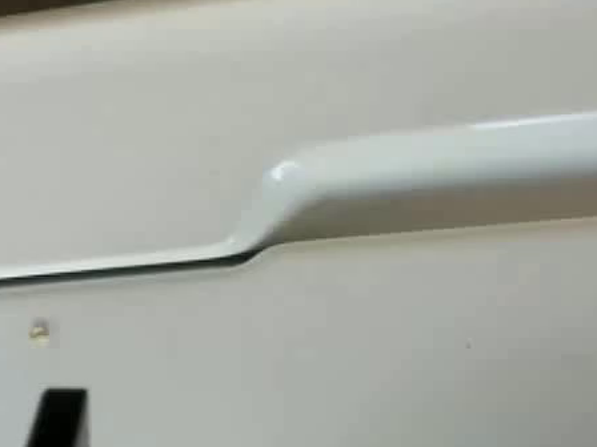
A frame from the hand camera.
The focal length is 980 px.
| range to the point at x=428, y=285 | 12.0 inches |
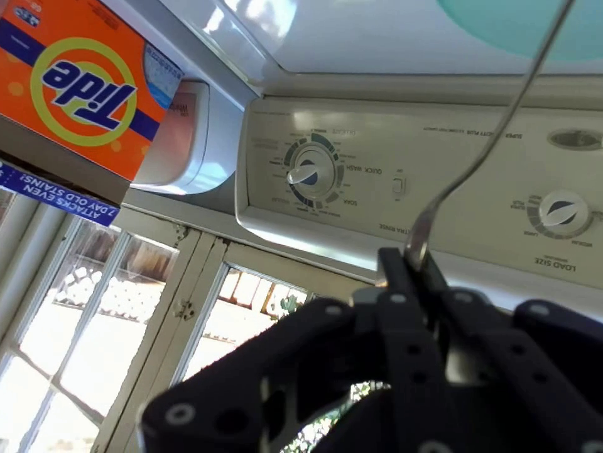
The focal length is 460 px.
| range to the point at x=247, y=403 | 3.5 inches |
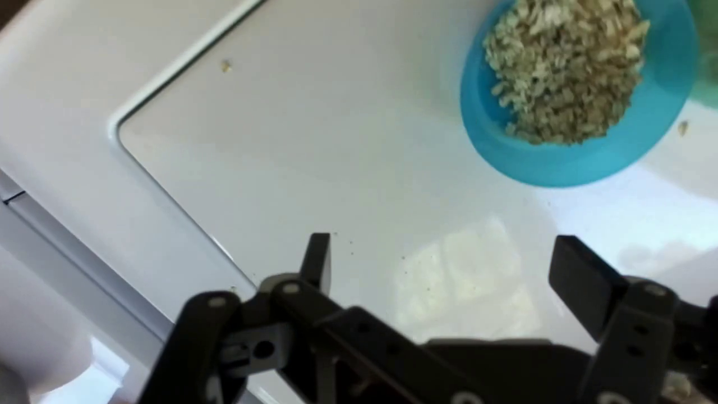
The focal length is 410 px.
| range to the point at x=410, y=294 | 13.3 inches |
